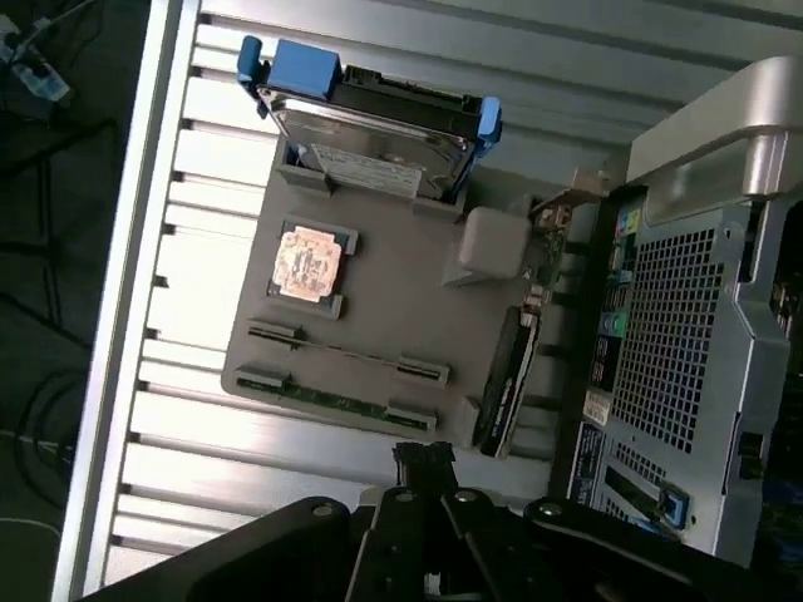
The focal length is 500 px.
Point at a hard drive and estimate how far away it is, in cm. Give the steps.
Pixel: (399, 138)
Edges: (249, 93), (478, 158)
Size in pixels = √((478 - 249)² + (158 - 93)²) = 238 px
Real size ≈ 11.0 cm
Depth = focal length × real size / size in pixels = 500 × 11.0 / 238 = 23.1 cm
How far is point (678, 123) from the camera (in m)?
0.259
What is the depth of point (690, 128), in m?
0.246
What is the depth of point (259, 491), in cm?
36.7
